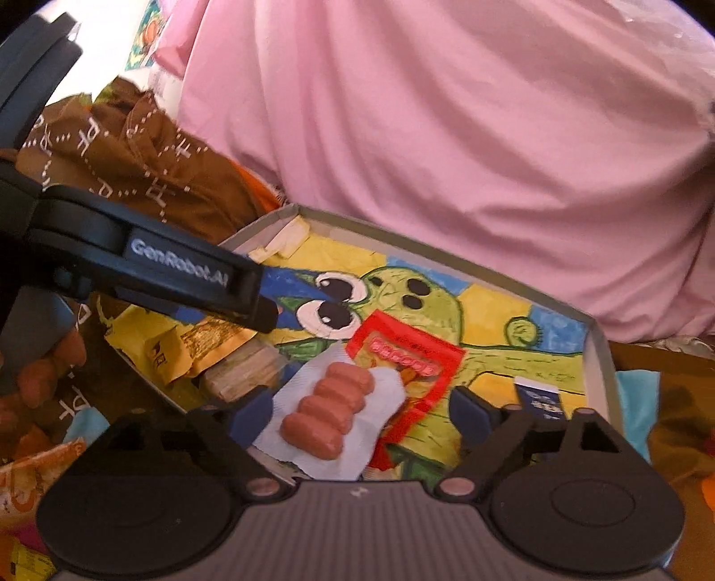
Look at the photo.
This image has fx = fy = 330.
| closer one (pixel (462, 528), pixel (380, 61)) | Pixel (462, 528). |
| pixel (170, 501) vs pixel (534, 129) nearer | Pixel (170, 501). |
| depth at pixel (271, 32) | 28.8 cm. |
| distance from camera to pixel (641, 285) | 28.0 cm. |
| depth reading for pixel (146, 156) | 23.7 cm. |
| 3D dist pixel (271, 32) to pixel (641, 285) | 53.5 cm. |
